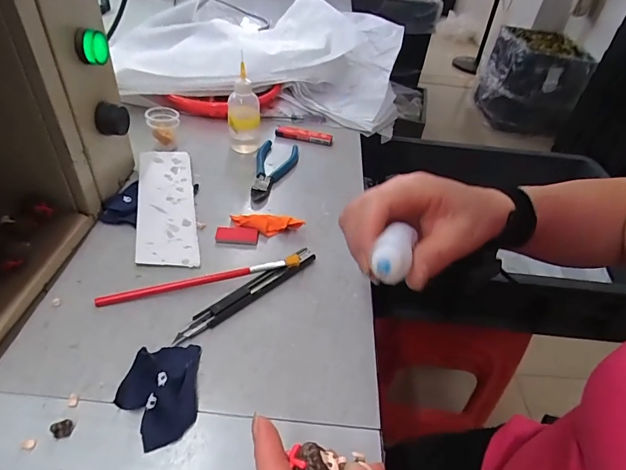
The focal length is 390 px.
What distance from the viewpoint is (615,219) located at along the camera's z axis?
1.205 ft

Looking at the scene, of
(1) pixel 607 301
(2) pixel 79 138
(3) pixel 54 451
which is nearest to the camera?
(3) pixel 54 451

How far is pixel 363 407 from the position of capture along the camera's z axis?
0.900 feet

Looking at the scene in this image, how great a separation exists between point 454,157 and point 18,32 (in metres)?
0.788

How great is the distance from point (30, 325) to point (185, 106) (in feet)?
1.210

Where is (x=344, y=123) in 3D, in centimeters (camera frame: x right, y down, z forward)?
(4.8, -16.8, 59.6)

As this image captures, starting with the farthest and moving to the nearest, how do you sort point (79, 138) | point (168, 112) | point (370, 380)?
point (168, 112), point (79, 138), point (370, 380)

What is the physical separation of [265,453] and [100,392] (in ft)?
0.476

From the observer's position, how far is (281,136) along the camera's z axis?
553 mm

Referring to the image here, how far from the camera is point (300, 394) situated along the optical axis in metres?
0.276

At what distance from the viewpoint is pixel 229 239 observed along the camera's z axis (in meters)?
0.382

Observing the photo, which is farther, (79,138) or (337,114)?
(337,114)

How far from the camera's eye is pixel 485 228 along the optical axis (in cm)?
27.9

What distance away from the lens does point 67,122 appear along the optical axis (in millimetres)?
328

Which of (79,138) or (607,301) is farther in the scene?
(607,301)

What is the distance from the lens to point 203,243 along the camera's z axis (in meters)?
0.383

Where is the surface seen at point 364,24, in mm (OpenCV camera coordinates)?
(109, -448, 839)

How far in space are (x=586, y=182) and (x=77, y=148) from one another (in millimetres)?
470

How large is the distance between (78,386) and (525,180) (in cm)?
94.1

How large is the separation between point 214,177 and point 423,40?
2302 millimetres

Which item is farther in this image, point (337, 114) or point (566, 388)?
point (566, 388)

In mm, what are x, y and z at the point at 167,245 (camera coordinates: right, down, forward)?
(-136, 10, 367)

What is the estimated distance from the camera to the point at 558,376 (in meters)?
1.157
